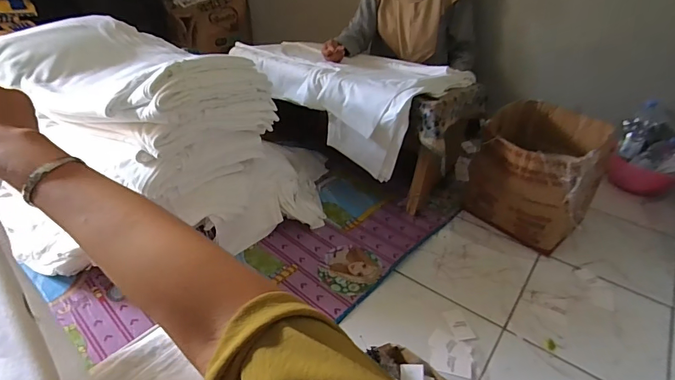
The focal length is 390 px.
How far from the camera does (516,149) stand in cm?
96.7

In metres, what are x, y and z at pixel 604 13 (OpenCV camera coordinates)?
(0.871, -0.575, 1.286)

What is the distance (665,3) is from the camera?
108.6cm

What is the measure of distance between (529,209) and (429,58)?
754 millimetres

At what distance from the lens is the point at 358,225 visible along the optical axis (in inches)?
44.75

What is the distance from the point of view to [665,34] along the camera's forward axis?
1.130 m

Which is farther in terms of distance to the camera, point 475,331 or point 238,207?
point 238,207

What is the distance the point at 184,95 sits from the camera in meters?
0.780

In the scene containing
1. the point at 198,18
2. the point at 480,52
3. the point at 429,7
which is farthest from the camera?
the point at 198,18

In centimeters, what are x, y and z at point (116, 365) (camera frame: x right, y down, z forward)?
(-27.4, 21.7, 48.9)

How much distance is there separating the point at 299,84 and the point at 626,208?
114.2 centimetres

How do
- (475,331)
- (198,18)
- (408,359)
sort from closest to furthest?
(408,359)
(475,331)
(198,18)

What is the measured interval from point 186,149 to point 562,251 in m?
1.026

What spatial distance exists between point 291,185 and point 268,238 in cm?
16.3

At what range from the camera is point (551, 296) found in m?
0.963

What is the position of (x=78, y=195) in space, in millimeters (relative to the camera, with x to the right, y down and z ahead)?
(-179, 4, 273)

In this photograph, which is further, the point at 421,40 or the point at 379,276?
the point at 421,40

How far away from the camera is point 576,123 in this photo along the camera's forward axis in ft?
3.751

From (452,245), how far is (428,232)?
0.075m

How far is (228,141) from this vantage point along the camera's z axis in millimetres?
915

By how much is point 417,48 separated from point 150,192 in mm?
1133

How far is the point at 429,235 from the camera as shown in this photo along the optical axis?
1.120 m
